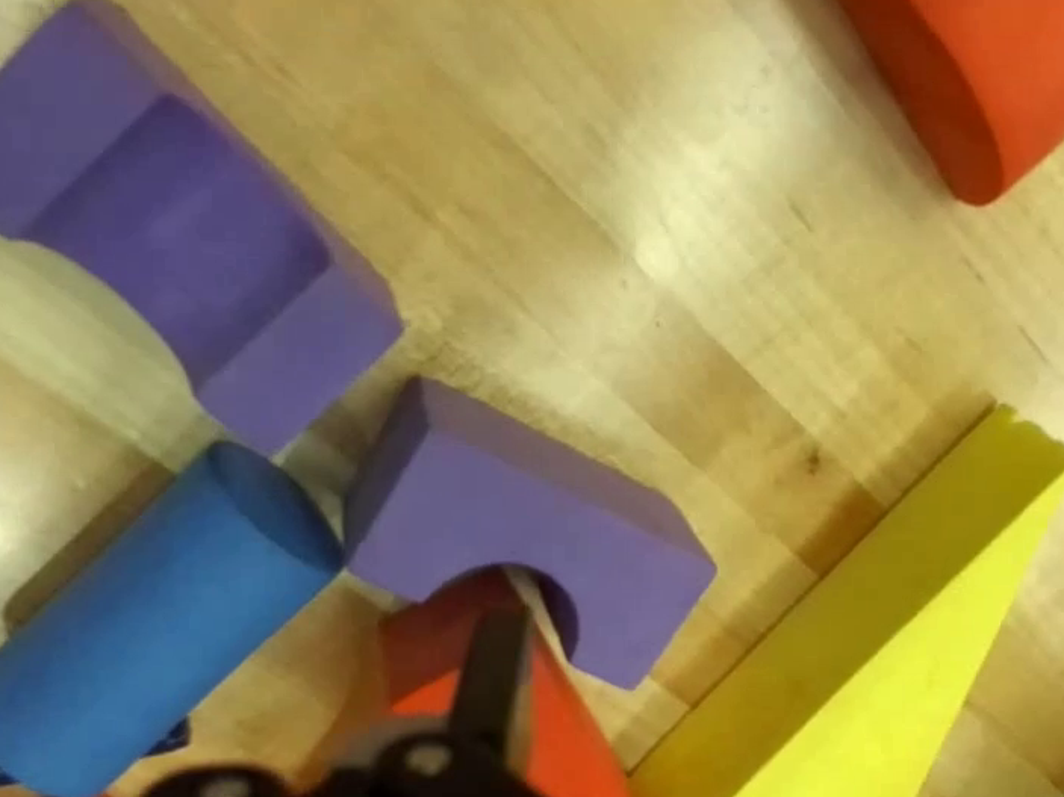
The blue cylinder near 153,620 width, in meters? That'd be about 0.035 meters.
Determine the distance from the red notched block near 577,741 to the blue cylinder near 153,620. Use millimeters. 97 millimeters
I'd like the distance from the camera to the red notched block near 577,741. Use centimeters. It's roughly 26.1 centimeters from the lens.
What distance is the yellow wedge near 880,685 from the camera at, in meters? It's roughly 0.273 meters from the lens.
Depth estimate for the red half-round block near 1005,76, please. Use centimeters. The camera is 21.8 centimeters from the red half-round block near 1005,76.
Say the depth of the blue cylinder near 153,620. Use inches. Approximately 8.8 inches.
